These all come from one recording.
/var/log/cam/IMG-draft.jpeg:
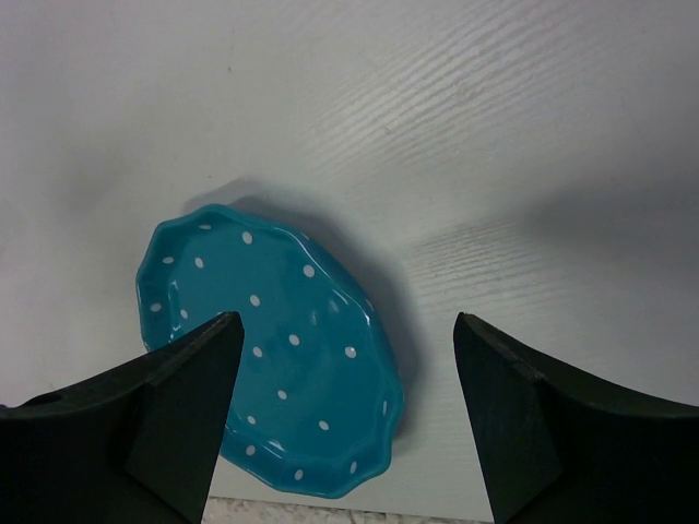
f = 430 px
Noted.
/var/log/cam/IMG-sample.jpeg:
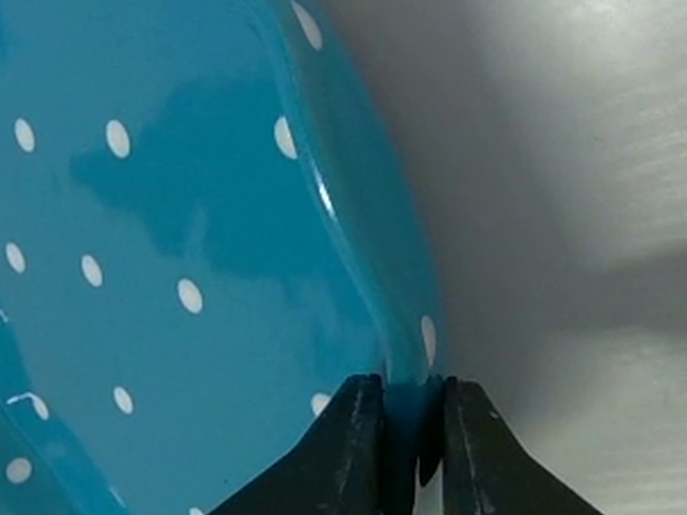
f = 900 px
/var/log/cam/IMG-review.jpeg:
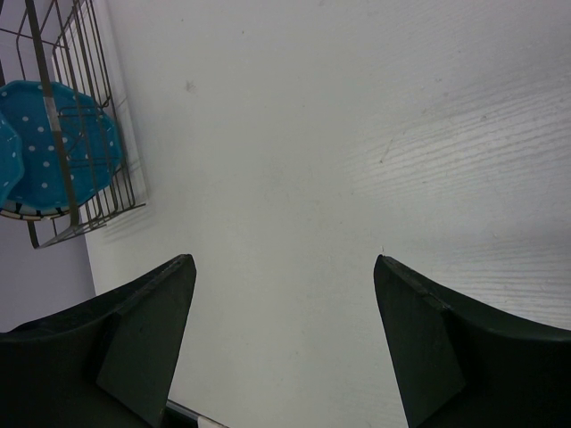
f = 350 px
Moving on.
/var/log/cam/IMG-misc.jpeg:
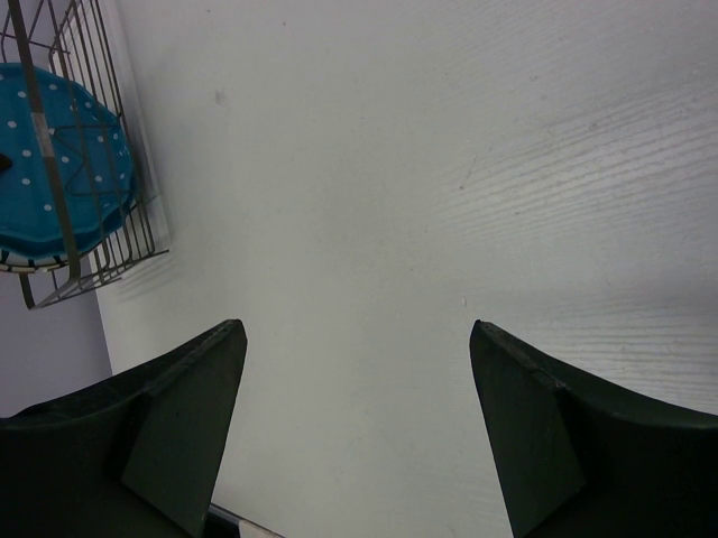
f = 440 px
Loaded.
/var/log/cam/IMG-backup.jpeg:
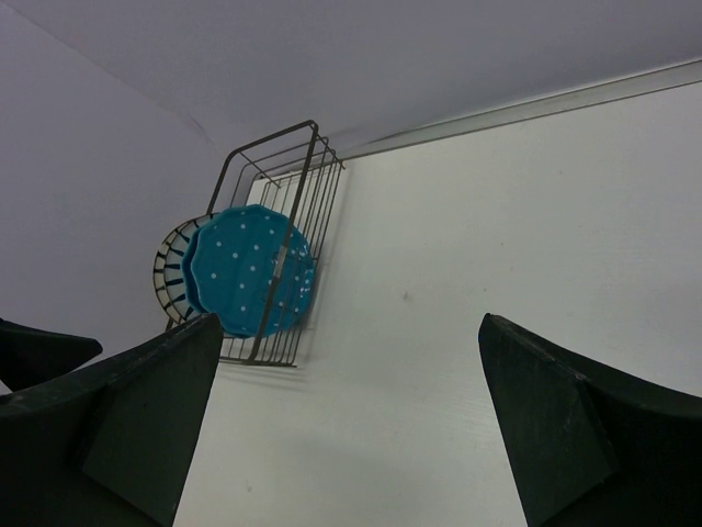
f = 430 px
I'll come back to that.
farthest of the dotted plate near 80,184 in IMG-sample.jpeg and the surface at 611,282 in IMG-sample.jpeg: The dotted plate near 80,184 in IMG-sample.jpeg
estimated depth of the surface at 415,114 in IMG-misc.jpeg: 27 centimeters
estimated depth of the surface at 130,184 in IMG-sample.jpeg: 19 centimeters
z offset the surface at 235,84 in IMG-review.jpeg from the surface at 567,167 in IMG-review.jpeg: 18 centimeters
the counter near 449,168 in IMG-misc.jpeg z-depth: 26 centimeters
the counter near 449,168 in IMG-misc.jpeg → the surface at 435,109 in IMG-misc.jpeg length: 4 centimeters
